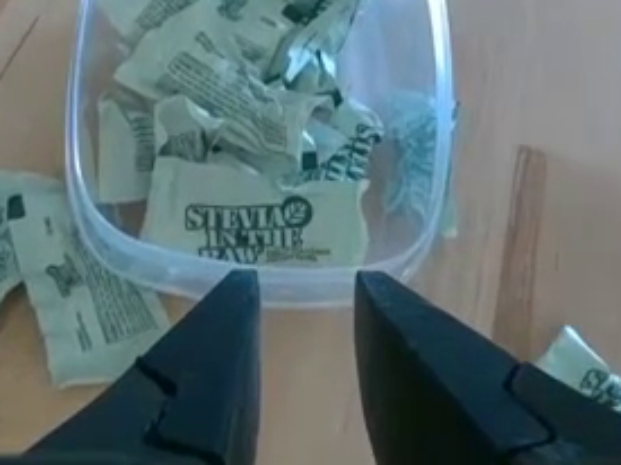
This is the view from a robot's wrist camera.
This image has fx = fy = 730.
Looking at this photo, is the spot at (x=107, y=432) or the spot at (x=278, y=335) farther from where the picture was taken? Format: JSON
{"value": "spot at (x=278, y=335)"}
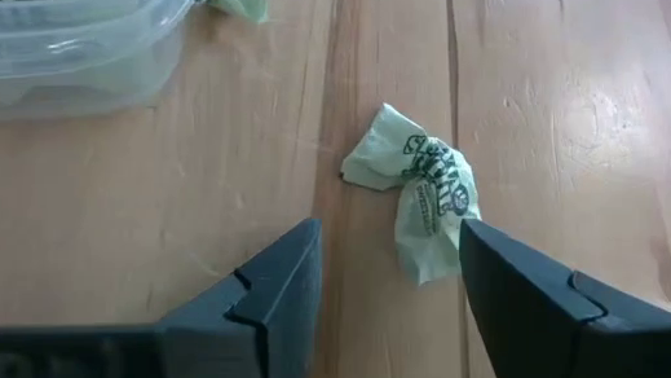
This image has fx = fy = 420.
Looking at this photo, is the spot at (x=507, y=324) or the spot at (x=273, y=23) farther from where the picture was taken? Format: JSON
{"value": "spot at (x=273, y=23)"}
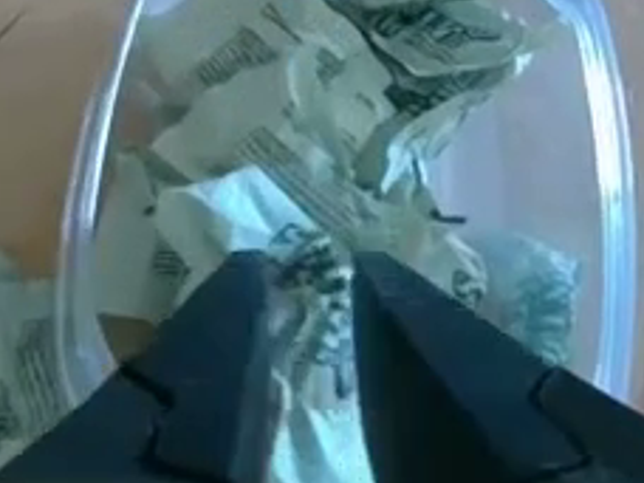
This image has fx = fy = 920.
Looking at this photo, is the spot at (x=478, y=46) or the spot at (x=247, y=15) farther from where the picture was taken? Format: JSON
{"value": "spot at (x=478, y=46)"}
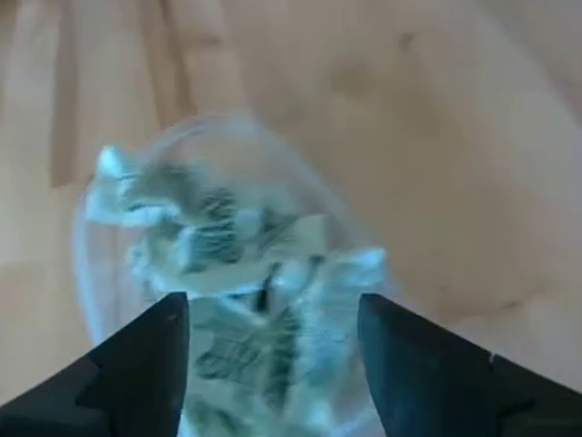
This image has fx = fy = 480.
Looking at this photo, is the spot at (x=28, y=225) or the spot at (x=149, y=31) farther from where the picture was taken? Format: JSON
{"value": "spot at (x=149, y=31)"}
